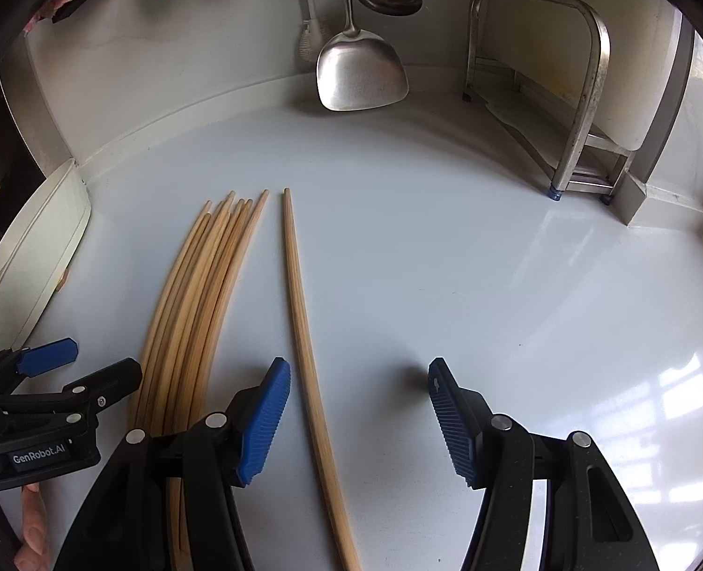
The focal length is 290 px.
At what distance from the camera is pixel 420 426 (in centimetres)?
10.9

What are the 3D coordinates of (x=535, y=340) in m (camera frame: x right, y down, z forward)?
(0.093, 0.027, 0.122)

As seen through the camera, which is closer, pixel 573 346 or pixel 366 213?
pixel 573 346

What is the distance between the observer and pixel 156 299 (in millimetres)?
162

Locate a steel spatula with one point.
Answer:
(357, 74)

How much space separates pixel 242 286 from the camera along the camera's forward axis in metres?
0.16

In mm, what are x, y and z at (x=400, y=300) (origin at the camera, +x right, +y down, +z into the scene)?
(25, 7, 144)

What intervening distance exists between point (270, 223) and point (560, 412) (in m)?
0.20

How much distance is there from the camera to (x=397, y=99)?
0.851 ft

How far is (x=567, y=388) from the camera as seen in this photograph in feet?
0.35

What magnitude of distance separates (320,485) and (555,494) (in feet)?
0.29

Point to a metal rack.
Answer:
[567, 106]

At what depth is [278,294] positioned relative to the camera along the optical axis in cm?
15.3

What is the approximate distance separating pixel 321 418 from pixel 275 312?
0.197 ft

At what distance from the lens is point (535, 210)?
17.3cm

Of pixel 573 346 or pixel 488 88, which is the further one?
pixel 488 88

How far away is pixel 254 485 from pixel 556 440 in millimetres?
120

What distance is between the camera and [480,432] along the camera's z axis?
6.8 centimetres

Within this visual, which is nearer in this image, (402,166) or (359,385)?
(359,385)
